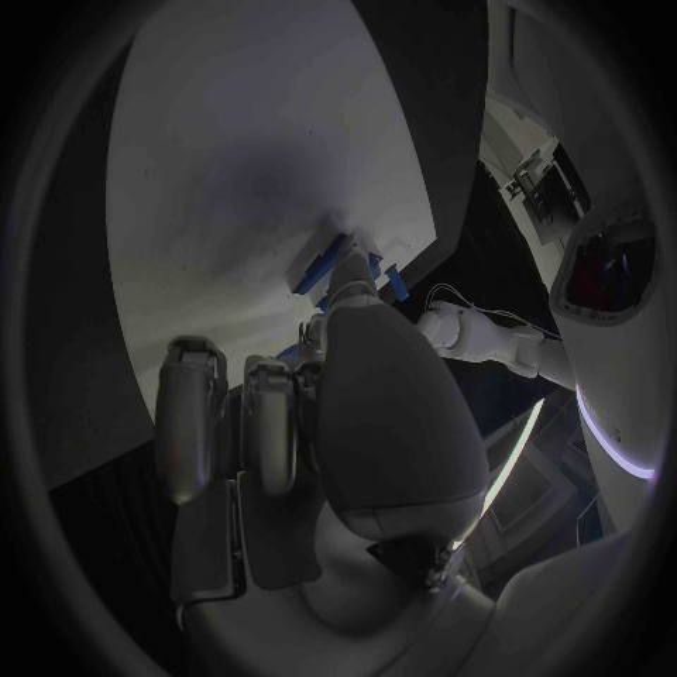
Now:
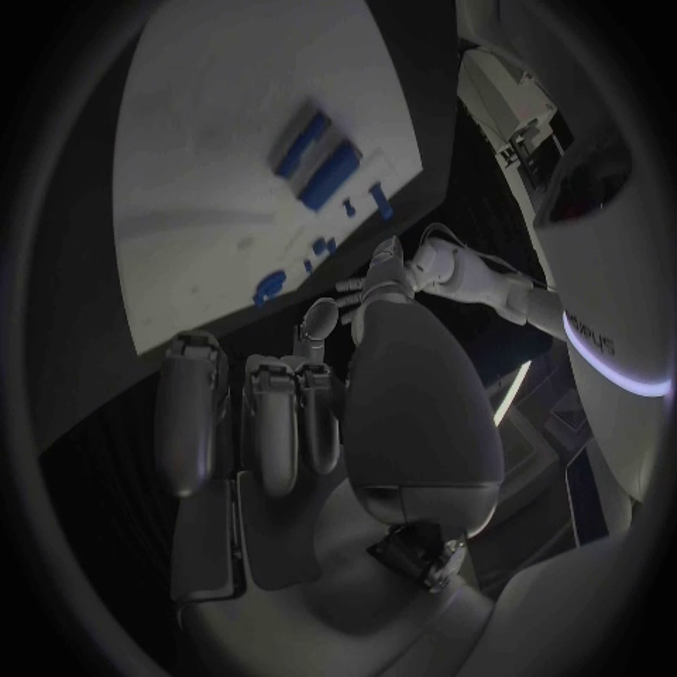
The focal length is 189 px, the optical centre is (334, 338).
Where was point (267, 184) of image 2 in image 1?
[284, 293]
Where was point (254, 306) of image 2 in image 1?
hidden
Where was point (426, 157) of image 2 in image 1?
[440, 226]
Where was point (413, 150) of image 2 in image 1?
[428, 227]
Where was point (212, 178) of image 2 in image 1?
[228, 301]
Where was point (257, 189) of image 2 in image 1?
[275, 299]
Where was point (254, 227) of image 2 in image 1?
[272, 331]
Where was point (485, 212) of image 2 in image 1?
[493, 252]
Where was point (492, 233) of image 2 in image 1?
[501, 273]
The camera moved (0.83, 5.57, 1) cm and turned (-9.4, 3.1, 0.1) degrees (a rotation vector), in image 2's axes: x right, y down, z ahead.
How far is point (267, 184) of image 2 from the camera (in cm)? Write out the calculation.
Same point in image 1: (284, 293)
Lens distortion: too large to triangulate
Depth by eye ≈ 14.9 cm
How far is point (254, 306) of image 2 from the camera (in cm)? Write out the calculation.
Same point in image 1: hidden, so can't triangulate
Depth by eye ≈ 43.0 cm
